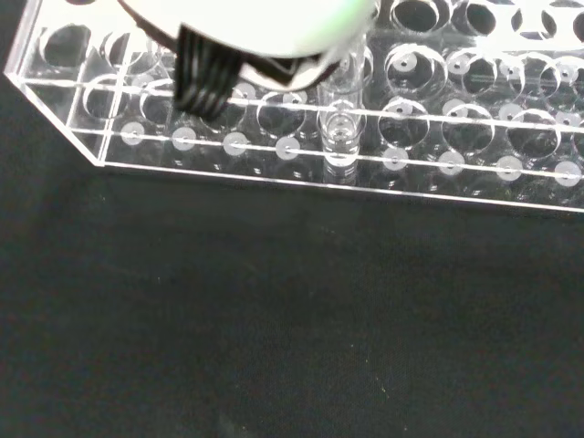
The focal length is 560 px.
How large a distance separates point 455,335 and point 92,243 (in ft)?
0.524

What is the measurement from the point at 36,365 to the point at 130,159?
97 mm

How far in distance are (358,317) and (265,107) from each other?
102 millimetres

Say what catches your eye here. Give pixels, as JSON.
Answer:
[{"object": "clear test tube", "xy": [343, 122]}]

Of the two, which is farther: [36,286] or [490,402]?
[36,286]

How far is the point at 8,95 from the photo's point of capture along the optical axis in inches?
10.76

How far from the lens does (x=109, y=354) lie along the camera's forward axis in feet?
0.766

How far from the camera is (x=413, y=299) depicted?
0.230 m

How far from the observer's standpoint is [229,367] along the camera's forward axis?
0.748 ft

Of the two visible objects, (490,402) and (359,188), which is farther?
(359,188)

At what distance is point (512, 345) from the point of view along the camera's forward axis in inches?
8.76

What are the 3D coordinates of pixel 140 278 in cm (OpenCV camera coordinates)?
(-6.7, 2.5, 24.2)

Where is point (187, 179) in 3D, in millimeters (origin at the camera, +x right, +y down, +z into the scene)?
(-49, -19, 253)

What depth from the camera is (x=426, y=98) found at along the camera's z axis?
0.813 feet

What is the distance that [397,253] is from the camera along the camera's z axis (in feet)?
0.776

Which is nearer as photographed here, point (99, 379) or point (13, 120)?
point (99, 379)

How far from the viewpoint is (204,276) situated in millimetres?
240
